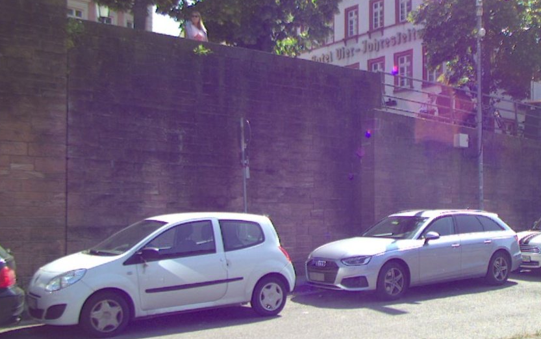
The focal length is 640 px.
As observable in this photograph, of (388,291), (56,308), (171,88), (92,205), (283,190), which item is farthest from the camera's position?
(283,190)

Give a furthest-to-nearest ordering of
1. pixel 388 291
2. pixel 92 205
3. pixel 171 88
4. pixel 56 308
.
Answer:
pixel 171 88 → pixel 92 205 → pixel 388 291 → pixel 56 308

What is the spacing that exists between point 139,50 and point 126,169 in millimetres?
2104

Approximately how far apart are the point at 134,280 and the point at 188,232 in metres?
1.67

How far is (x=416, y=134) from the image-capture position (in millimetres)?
14843

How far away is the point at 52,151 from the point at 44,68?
132cm

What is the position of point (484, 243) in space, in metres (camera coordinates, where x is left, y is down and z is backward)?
(-4.05, 1.34, -11.77)

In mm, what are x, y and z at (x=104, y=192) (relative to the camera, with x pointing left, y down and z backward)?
(2834, 391, -11530)

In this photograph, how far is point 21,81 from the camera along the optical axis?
1095 cm

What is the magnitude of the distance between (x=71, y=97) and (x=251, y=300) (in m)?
4.77

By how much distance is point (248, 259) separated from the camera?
918cm

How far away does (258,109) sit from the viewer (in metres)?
13.3

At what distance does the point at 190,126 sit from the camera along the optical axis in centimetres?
1245

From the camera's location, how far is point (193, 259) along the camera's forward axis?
28.8 feet

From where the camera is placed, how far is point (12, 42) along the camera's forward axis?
10919mm

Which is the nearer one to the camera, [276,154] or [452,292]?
[452,292]

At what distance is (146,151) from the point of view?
11983 millimetres

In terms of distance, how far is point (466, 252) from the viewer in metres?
11.5

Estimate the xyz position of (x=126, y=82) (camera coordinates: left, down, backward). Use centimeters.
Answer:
(252, -147, -1188)

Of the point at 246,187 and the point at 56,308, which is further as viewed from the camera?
the point at 246,187

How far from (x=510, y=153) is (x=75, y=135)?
424 inches

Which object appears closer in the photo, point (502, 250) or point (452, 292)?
point (452, 292)

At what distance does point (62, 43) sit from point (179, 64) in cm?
208
